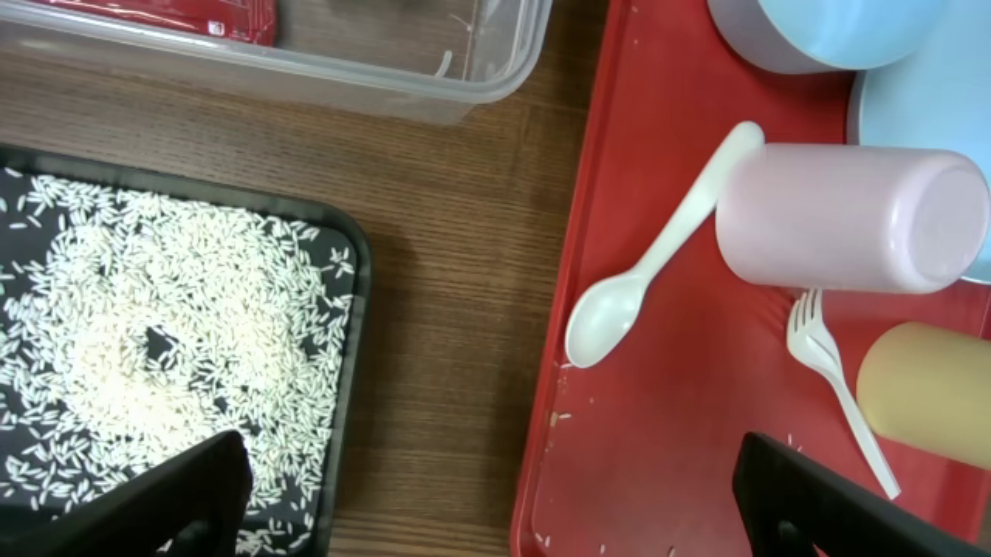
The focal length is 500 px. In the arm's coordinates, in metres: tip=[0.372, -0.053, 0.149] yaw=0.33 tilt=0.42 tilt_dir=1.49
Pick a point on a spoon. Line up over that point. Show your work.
Spoon: at (607, 308)
Going straight down, the gripper lands at: (436, 323)
Offset right in the image ≈ 0.088 m
Offset up in the image ≈ 0.008 m
Image right, in the arm's axes = (cos(yaw), sin(yaw)) = (cos(0.33), sin(0.33)) = (0.946, 0.324)
Image up, in the arm's axes = (-sin(yaw), cos(yaw)) = (-0.324, 0.946)
Move = offset right × image right + offset up × image up = 0.088 × (0.946, 0.324) + 0.008 × (-0.324, 0.946) = (0.081, 0.036) m
Goal = tip + move = (0.372, -0.053) + (0.081, 0.036) = (0.453, -0.017) m
Length of the move = √(0.081² + 0.036²) = 0.089 m
Lined up already (within 0.02 m)? 0.089 ≥ 0.02, so no
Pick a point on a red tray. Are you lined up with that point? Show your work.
Red tray: at (700, 381)
Going straight down, the gripper lands at: (436, 323)
Offset right in the image ≈ 0.149 m
Offset up in the image ≈ -0.035 m
Image right, in the arm's axes = (cos(yaw), sin(yaw)) = (cos(0.33), sin(0.33)) = (0.946, 0.324)
Image up, in the arm's axes = (-sin(yaw), cos(yaw)) = (-0.324, 0.946)
Move = offset right × image right + offset up × image up = 0.149 × (0.946, 0.324) + (-0.035) × (-0.324, 0.946) = (0.152, 0.015) m
Goal = tip + move = (0.372, -0.053) + (0.152, 0.015) = (0.524, -0.038) m
Length of the move = √(0.152² + 0.015²) = 0.153 m
Lined up (within 0.02 m)? 0.153 ≥ 0.02, so no
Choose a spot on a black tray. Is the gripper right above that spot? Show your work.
Black tray: at (28, 161)
Going straight down, the gripper lands at: (436, 323)
Offset right in the image ≈ -0.174 m
Offset up in the image ≈ 0.073 m
Image right, in the arm's axes = (cos(yaw), sin(yaw)) = (cos(0.33), sin(0.33)) = (0.946, 0.324)
Image up, in the arm's axes = (-sin(yaw), cos(yaw)) = (-0.324, 0.946)
Move = offset right × image right + offset up × image up = -0.174 × (0.946, 0.324) + 0.073 × (-0.324, 0.946) = (-0.188, 0.013) m
Goal = tip + move = (0.372, -0.053) + (-0.188, 0.013) = (0.184, -0.040) m
Length of the move = √((-0.188)² + 0.013²) = 0.188 m
Lined up (within 0.02 m)? 0.188 ≥ 0.02, so no
